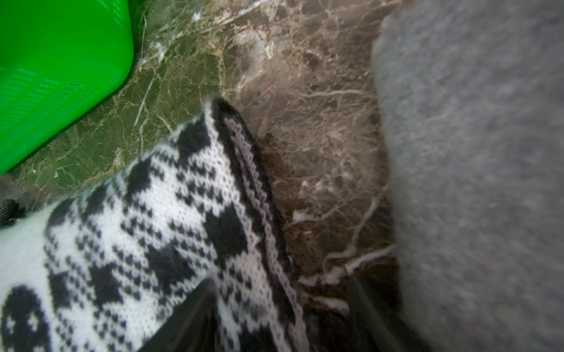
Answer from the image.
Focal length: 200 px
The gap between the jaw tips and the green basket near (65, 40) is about 20.1 centimeters.
